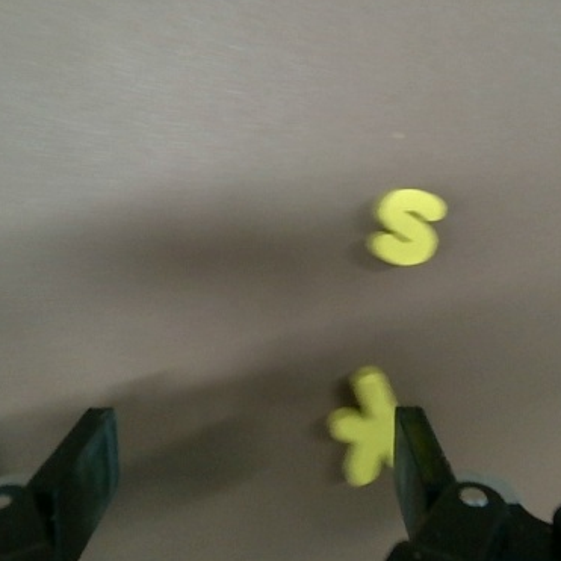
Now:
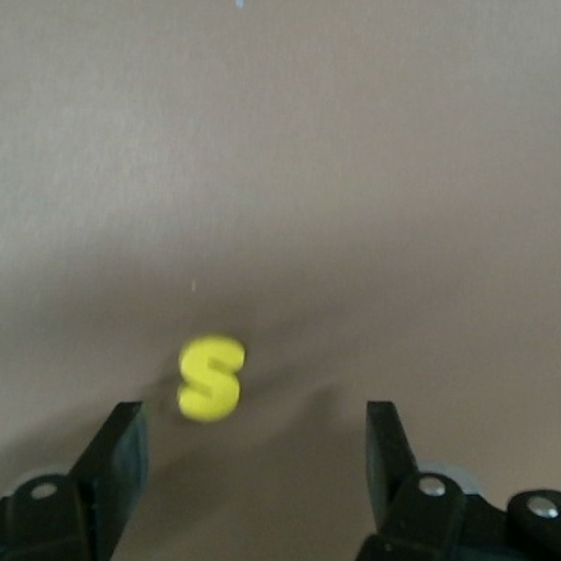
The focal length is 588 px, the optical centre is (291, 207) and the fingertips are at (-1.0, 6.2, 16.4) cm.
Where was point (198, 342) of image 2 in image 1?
[398, 193]
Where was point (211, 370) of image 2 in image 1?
[410, 220]
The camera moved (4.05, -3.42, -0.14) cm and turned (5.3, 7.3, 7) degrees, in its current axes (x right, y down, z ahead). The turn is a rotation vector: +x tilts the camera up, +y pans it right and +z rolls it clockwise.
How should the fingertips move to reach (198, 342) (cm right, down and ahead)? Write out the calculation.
In image 1: (398, 193)
Lens distortion: small
Corrected for the turn = (398, 193) rotated by (-5.3, -7.3, -7) degrees = (323, 239)
Shift in x = 323 - 198 = 125 px
Pixels from centre = 323 - 291 = 32 px
Depth = (focal length * move right - pixels from centre * move ahead) / shift = (588 * 4.05 - 32 * (-0.14)) / 125 = (2381.4 - (-4.48)) / 125 = 2385.88 / 125 = 19.1 cm
Right of the camera = (x - centre x) * depth / focal length = (198 - 291) * 19.1 / 588 = -3.0 cm
Down from the camera = (y - centre y) * depth / focal length = (342 - 207) * 19.1 / 588 = 4.4 cm
From the fingertips = (right, down, depth) - fingertips = (-3.0, 4.4, 19.1) - (-1.0, 6.2, 16.4) = (-2.0, -1.8, 2.7) cm
Between the fingers? no
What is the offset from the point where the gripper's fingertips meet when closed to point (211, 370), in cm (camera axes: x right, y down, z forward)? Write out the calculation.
In image 1: (410, 220)
Lens distortion: small
Corrected for the turn = (410, 220) rotated by (-5.3, -7.3, -7) degrees = (338, 264)
Shift in x = 338 - 211 = 127 px
Pixels from centre = 338 - 291 = 47 px
Depth = (focal length * move right - pixels from centre * move ahead) / shift = (588 * 4.05 - 47 * (-0.14)) / 127 = (2381.4 - (-6.58)) / 127 = 2387.98 / 127 = 18.8 cm
Right of the camera = (x - centre x) * depth / focal length = (211 - 291) * 18.8 / 588 = -2.6 cm
Down from the camera = (y - centre y) * depth / focal length = (370 - 207) * 18.8 / 588 = 5.2 cm
From the fingertips = (right, down, depth) - fingertips = (-2.6, 5.2, 18.8) - (-1.0, 6.2, 16.4) = (-1.6, -1.0, 2.4) cm
Between the fingers? no
